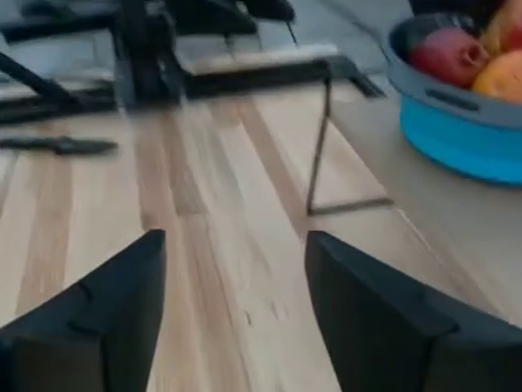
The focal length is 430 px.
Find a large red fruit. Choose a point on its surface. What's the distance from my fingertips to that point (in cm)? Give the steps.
Where the fingertips would meet: pixel (240, 249), depth: about 10.9 cm
Large red fruit: pixel (449, 56), depth: about 27.8 cm
Ahead = object depth - fingertip depth = 27.8 - 10.9 = 16.9 cm
Right of the fingertips: about 15.4 cm
Down from the fingertips: about -9.8 cm
Total distance = sqrt(ahead^2 + right^2 + down^2) = sqrt(16.9^2 + 15.4^2 + (-9.8)^2) = 24.9 cm
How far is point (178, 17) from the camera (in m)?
0.399
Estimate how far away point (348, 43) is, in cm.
290.9
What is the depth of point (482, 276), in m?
0.255
